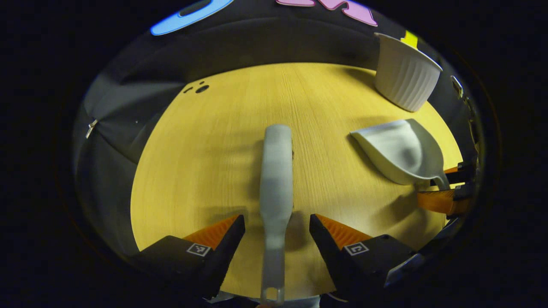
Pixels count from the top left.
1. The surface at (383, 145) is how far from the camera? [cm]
19.2 cm
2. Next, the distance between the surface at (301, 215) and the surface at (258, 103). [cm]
27.1 cm
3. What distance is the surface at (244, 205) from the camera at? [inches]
7.2 in
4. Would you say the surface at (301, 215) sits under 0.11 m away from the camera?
No
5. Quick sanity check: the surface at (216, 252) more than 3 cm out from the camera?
Yes
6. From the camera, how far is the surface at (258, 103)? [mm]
292 mm
